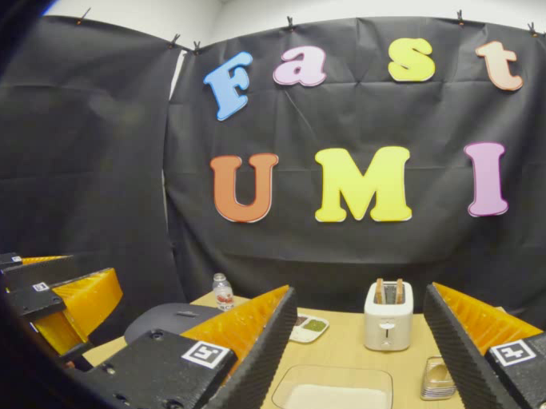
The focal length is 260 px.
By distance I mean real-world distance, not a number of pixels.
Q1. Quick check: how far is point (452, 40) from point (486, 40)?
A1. ~19.6cm

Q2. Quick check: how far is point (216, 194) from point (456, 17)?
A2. ~157.7cm

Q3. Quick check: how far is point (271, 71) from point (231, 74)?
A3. ~20.4cm

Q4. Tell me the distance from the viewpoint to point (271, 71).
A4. ~103.3cm

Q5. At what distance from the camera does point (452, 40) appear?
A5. ~74.2cm

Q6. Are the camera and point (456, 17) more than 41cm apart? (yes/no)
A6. yes

